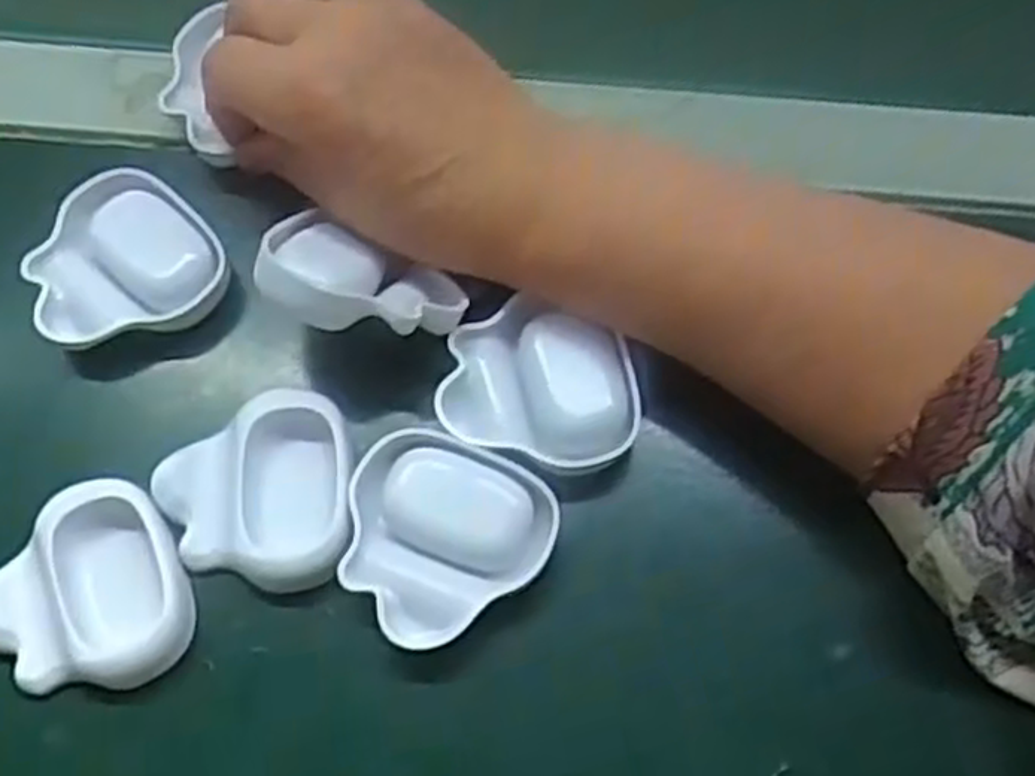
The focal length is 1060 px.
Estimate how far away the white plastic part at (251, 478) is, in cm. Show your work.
Opposite edges: (281, 387), (281, 594)
Real size ≈ 6.4 cm
Size in pixels = 594 − 387 = 207 px
Distance from the camera = focal length × real size / size in pixels = 1060 × 6.4 / 207 = 32.8 cm
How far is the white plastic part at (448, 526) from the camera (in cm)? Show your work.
Opposite edges: (350, 542), (556, 541)
Real size ≈ 6.3 cm
Size in pixels = √((556 − 350)² + (542 − 541)²) = 206 px
Distance from the camera = focal length × real size / size in pixels = 1060 × 6.3 / 206 = 32.4 cm
